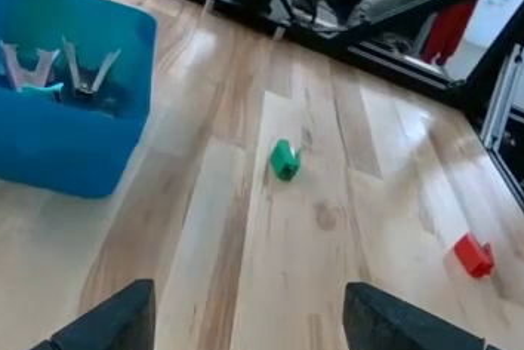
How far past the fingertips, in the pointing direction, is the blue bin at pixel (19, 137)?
Close to 18.1 centimetres.
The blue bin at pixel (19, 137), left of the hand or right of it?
Should be left.
